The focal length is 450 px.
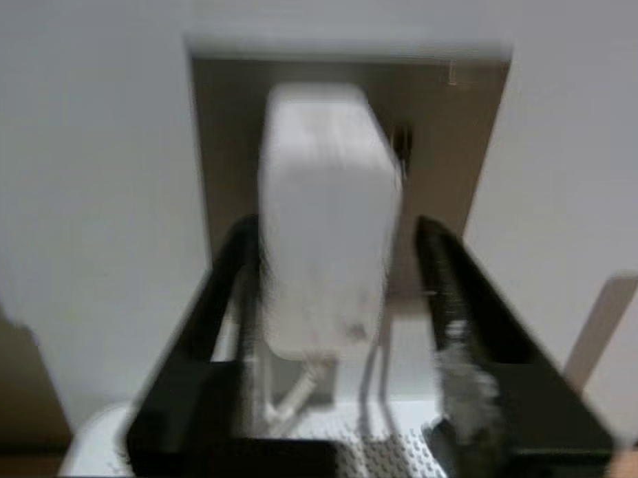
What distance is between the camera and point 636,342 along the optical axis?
20.9 cm

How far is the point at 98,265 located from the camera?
0.17 m

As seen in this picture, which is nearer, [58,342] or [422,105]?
[422,105]

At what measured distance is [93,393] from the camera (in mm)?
201

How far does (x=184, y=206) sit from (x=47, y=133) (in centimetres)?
4.9

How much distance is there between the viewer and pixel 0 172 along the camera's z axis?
5.82 inches

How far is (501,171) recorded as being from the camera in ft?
0.53

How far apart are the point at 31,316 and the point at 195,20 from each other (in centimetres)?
13.4

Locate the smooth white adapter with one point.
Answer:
[330, 220]

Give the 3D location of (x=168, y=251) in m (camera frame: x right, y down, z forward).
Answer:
(-0.057, 0.005, 0.167)

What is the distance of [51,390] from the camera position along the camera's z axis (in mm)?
198

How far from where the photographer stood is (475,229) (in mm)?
172

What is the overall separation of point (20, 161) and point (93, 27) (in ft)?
0.17

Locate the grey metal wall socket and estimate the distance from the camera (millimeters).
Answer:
(468, 132), 151 millimeters

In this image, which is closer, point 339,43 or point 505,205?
point 339,43

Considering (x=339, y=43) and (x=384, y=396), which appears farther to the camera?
(x=384, y=396)

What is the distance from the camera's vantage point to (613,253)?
0.18 metres

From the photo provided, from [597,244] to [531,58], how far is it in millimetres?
82

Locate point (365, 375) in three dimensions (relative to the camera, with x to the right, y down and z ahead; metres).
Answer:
(0.021, 0.062, 0.203)
